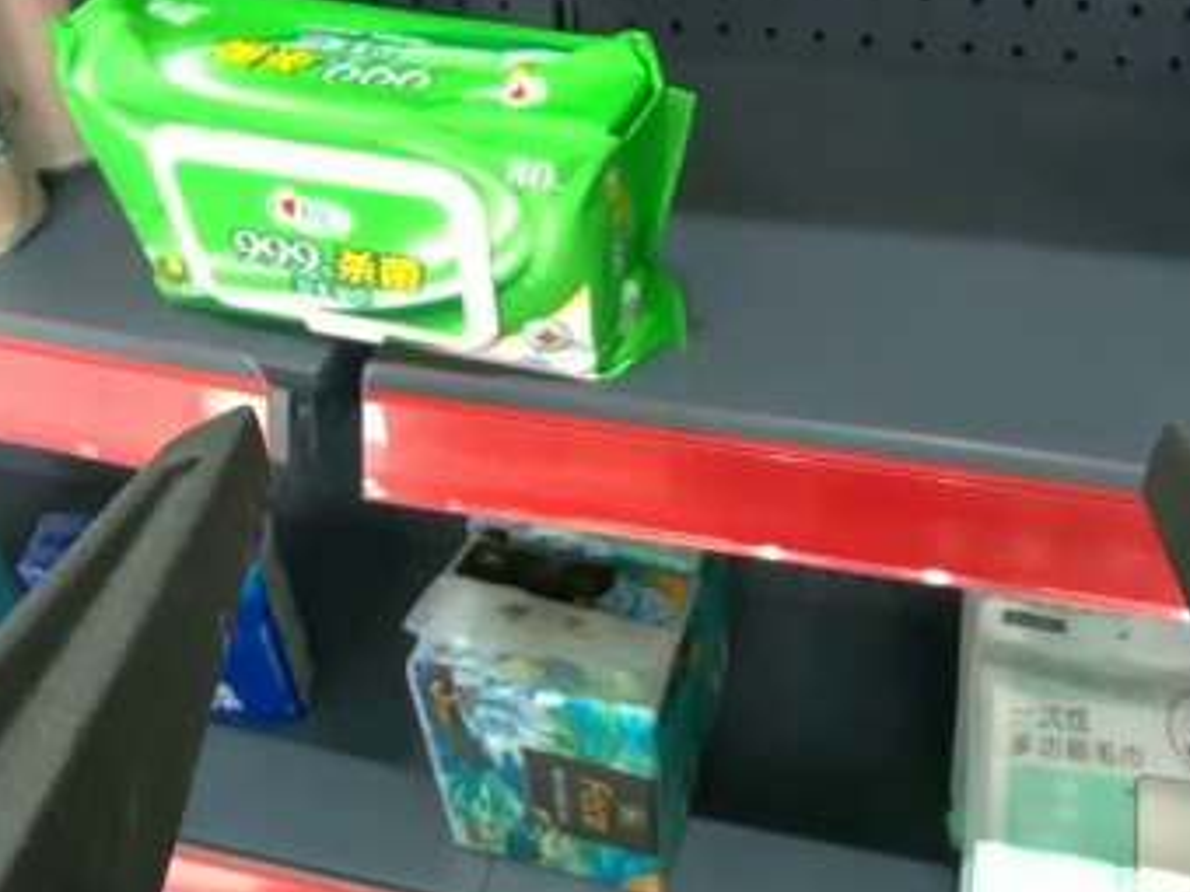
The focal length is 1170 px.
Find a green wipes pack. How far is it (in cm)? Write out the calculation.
Position in the image: (386, 159)
Opposite edges: (82, 135), (665, 213)
Size in pixels = √((665 − 82)² + (213 − 135)²) = 588 px
Actual size ≈ 19.1 cm
Distance from the camera = focal length × actual size ÷ size in pixels = 1170 × 19.1 ÷ 588 = 38.0 cm
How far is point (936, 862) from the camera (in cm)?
70.8
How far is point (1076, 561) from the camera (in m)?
0.36
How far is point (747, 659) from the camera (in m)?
0.82
